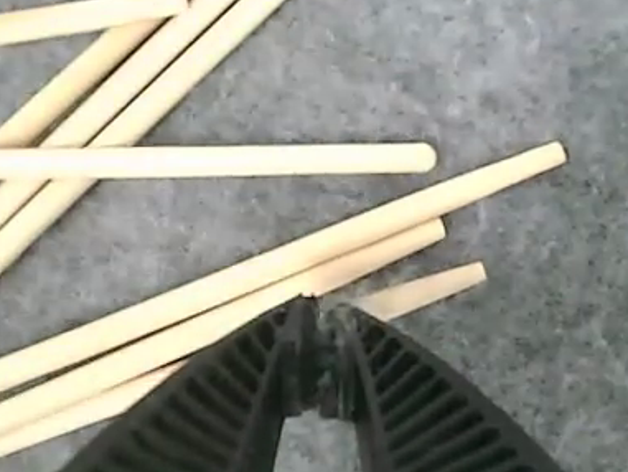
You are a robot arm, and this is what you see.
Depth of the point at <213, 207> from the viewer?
approx. 14.2 centimeters

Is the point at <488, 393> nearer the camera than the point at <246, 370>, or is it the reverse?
the point at <246, 370>

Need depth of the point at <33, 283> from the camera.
approx. 14.6 centimeters

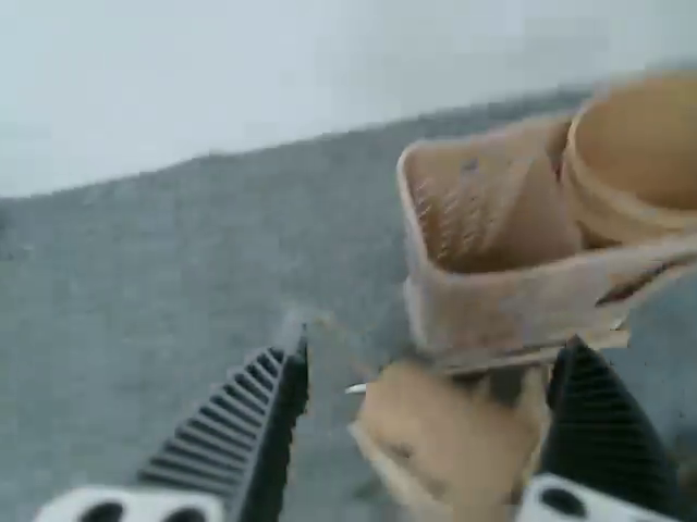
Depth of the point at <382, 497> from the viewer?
approx. 31.0 centimeters

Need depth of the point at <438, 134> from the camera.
approx. 42.2 centimeters

